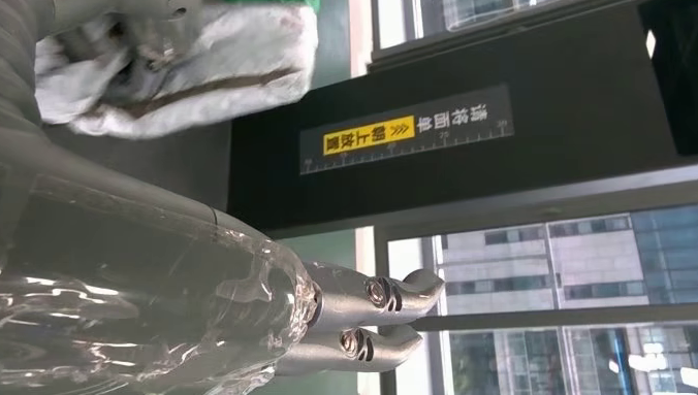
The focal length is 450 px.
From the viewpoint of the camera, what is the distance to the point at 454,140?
0.396m

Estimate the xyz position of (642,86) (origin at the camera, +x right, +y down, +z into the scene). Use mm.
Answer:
(229, -87, 350)

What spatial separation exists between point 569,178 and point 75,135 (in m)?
0.382

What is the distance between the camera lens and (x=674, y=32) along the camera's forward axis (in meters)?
0.353

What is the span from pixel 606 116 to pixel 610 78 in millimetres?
33

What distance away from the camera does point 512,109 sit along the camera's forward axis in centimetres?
38.4

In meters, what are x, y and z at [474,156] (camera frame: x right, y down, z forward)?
(0.108, -0.035, 0.385)

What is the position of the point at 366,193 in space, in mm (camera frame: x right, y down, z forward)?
(16, -4, 417)

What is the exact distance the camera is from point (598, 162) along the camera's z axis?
34.5 cm

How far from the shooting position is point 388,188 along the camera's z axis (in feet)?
1.348

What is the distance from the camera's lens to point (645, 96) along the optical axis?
346 mm

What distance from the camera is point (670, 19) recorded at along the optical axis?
358 mm

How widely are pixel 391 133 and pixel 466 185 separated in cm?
8.8

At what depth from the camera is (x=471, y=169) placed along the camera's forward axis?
38.4 cm

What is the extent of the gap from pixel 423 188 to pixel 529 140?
3.74 inches

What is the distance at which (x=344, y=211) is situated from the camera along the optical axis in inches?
16.59

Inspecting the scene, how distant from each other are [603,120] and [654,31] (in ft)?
0.277
